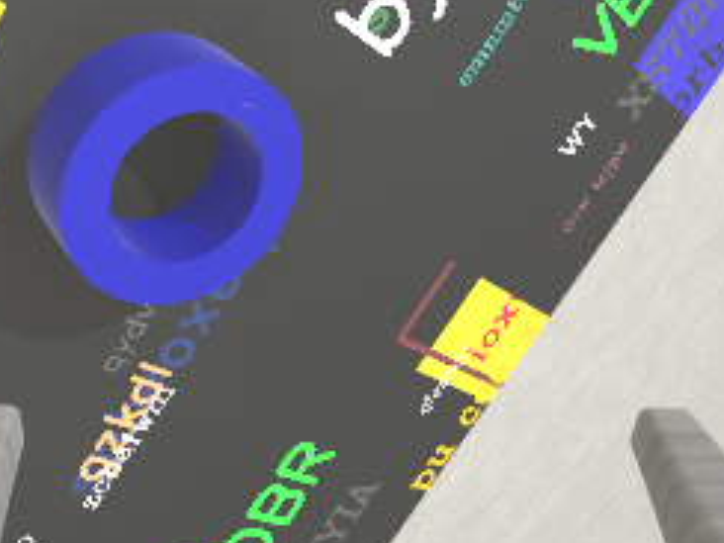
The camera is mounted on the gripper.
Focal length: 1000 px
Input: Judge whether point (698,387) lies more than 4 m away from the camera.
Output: No.
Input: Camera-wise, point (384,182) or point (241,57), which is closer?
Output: point (241,57)
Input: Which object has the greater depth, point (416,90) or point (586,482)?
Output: point (586,482)
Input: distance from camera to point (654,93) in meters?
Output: 0.285
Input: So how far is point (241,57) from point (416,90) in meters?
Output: 0.049
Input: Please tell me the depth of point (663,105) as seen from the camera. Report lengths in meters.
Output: 0.290
